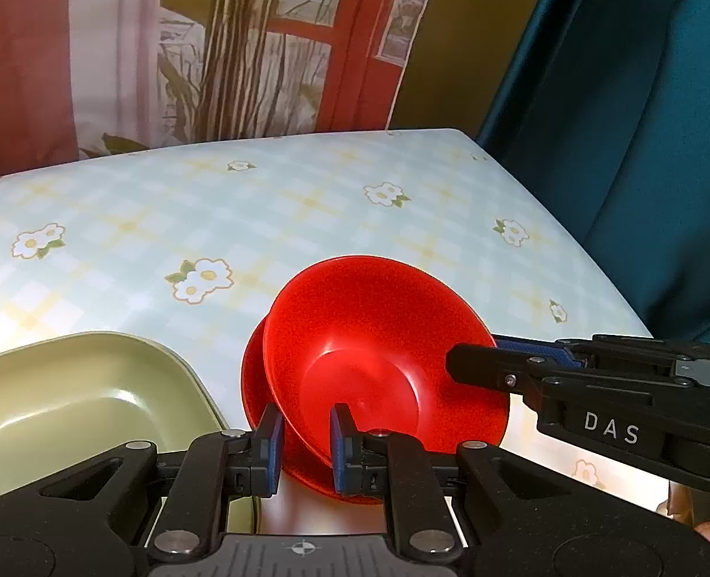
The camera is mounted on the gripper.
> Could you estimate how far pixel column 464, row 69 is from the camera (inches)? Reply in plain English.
Pixel column 464, row 69 sits 21.0 in from the camera.
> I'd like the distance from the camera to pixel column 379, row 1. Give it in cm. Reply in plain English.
The estimated depth of pixel column 379, row 1 from the camera is 38.3 cm.
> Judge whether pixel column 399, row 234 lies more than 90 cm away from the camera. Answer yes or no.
No.
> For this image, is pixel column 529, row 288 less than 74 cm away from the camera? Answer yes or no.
Yes.
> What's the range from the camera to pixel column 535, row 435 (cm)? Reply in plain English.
From the lens, pixel column 535, row 435 is about 25.1 cm away.
